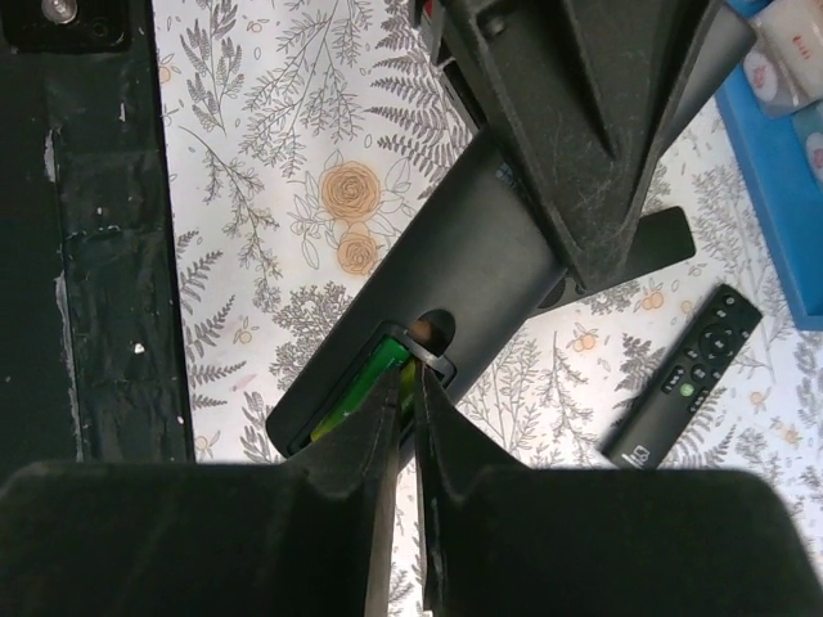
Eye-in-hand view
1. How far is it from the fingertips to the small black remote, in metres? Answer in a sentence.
The straight-line distance between the gripper tips and the small black remote is 0.267 m.
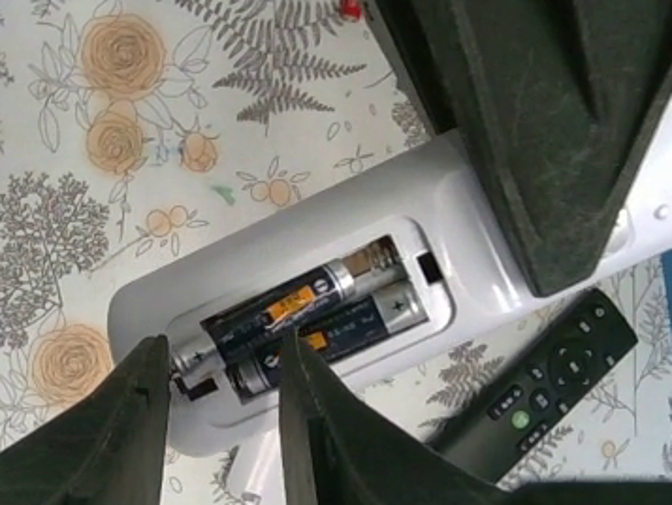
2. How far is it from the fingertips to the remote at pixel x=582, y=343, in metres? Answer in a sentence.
The straight-line distance between the gripper tips and the remote is 0.297 m.
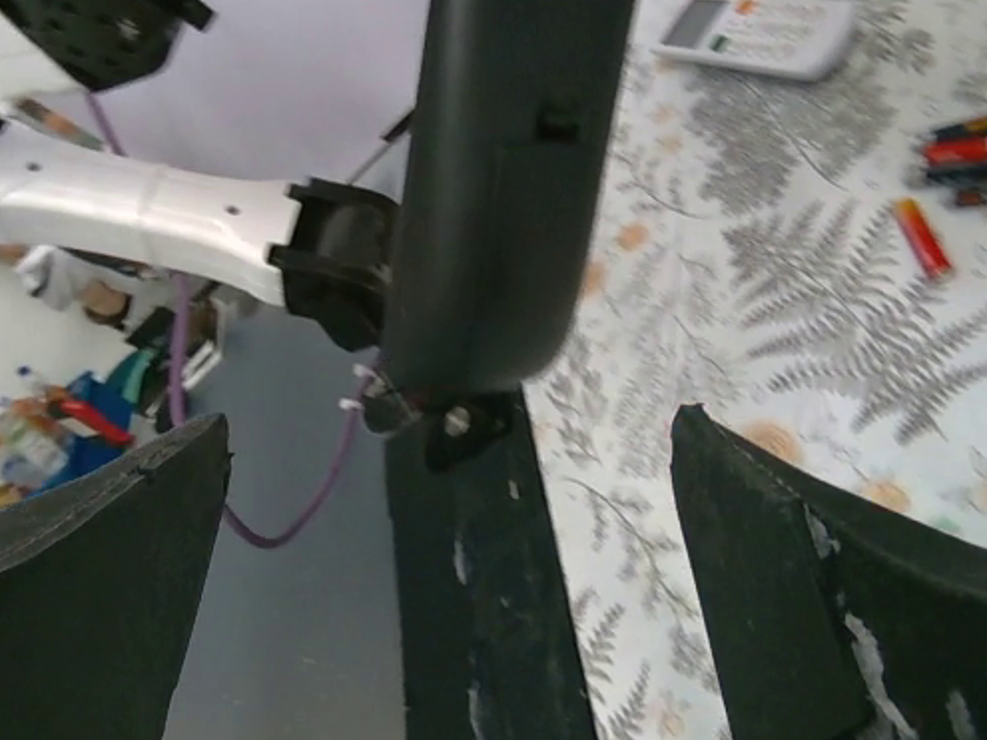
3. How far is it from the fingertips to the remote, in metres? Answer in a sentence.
The straight-line distance between the gripper tips and the remote is 0.399 m.
